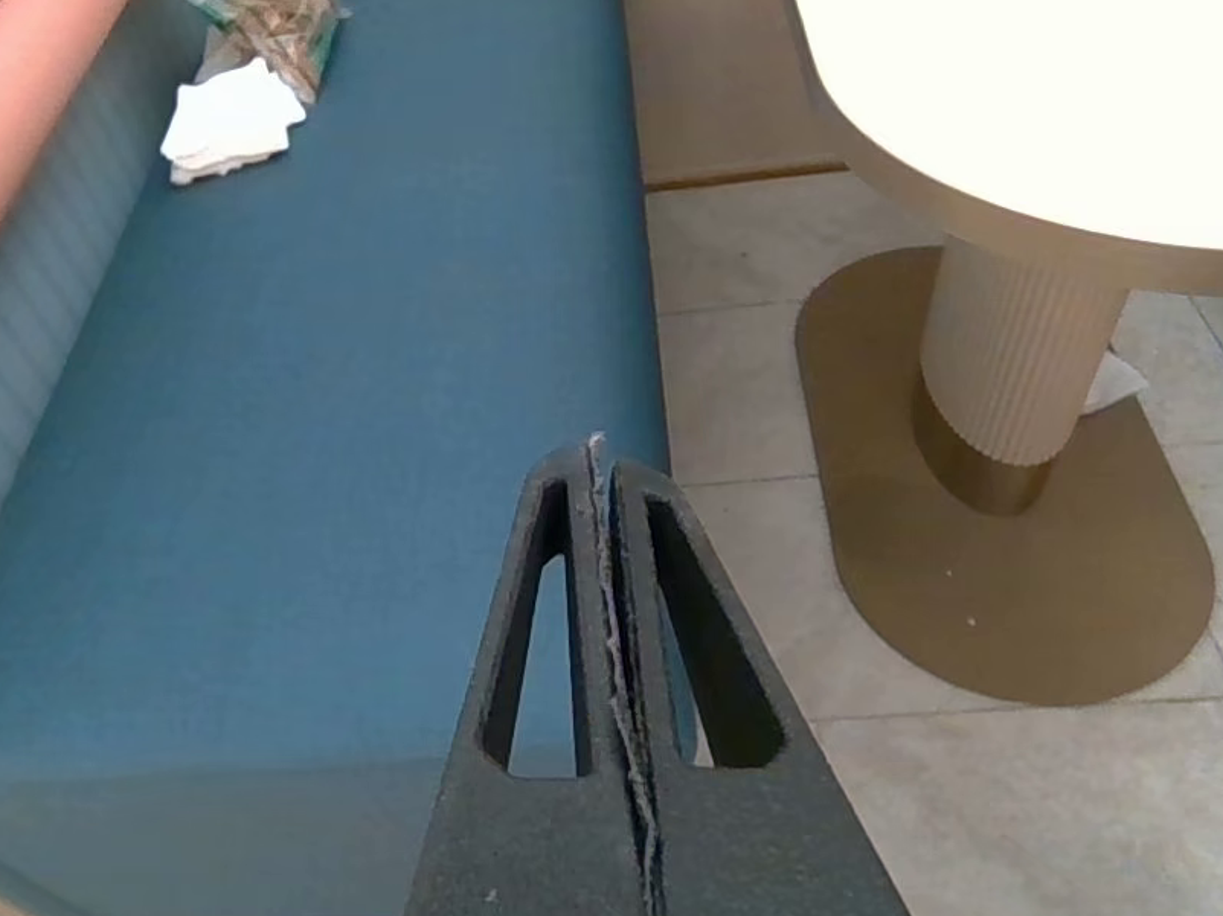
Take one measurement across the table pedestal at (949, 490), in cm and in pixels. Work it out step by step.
True size ≈ 44.9 cm
Edges: (829, 529), (1149, 426)
Size in the image = √((1149 − 829)² + (529 − 426)²) = 336 px
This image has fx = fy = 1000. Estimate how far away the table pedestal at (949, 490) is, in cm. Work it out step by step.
Depth = focal length × true size / size in the image = 1000 × 44.9 / 336 = 133.6 cm
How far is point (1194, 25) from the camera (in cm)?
41.5
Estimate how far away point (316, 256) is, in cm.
92.8
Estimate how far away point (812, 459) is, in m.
1.383
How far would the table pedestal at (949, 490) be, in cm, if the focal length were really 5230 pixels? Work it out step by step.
Depth = focal length × true size / size in the image = 5230 × 44.9 / 336 = 698.9 cm
